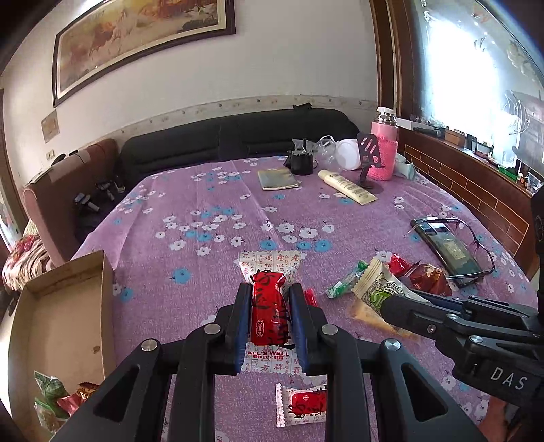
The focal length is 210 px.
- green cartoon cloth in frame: no
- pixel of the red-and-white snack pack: x=269, y=306
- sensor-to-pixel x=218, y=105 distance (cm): 136.3
